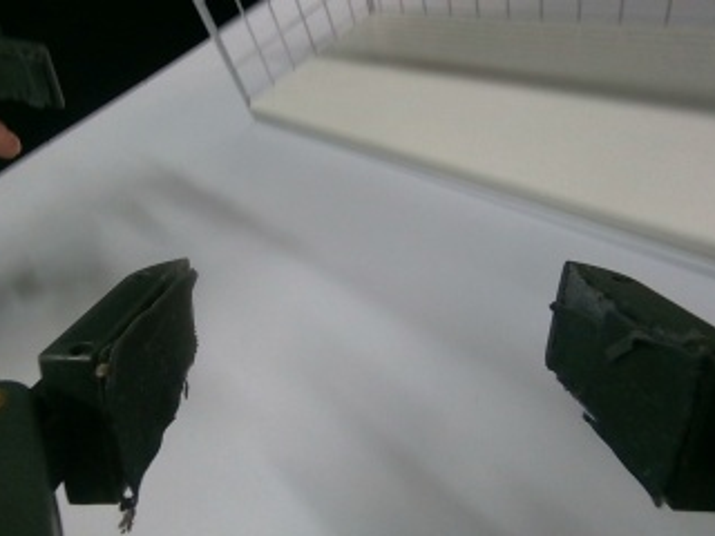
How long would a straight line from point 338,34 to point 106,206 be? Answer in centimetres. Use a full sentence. The vector from point 338,34 to point 106,206 has a length of 25.6 centimeters.
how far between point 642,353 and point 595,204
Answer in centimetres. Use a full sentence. Measured in 3D, the distance from point 642,353 to point 595,204 is 16.2 centimeters.
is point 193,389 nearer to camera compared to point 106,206 Yes.
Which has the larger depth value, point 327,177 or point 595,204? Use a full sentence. Of point 327,177 and point 595,204, the more remote from the camera is point 327,177.
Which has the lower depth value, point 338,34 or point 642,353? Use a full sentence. In the comparison between point 338,34 and point 642,353, the closer to the camera is point 642,353.
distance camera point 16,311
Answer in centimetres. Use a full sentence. The range from the camera to point 16,311 is 30.8 centimeters.
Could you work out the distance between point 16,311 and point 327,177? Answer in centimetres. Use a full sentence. Going straight from point 16,311 to point 327,177 covers 22.7 centimeters.
